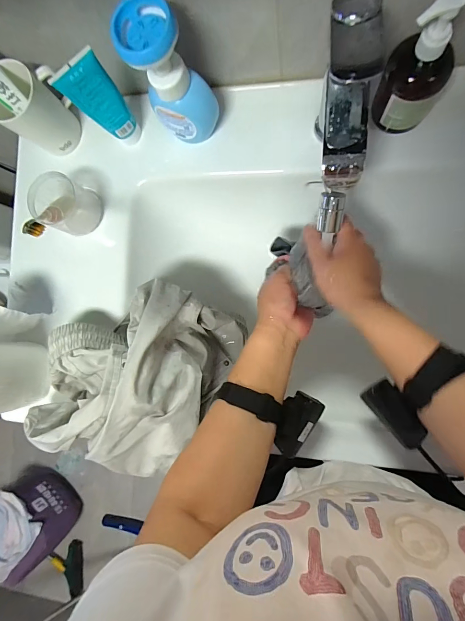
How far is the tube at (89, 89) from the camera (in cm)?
43.5
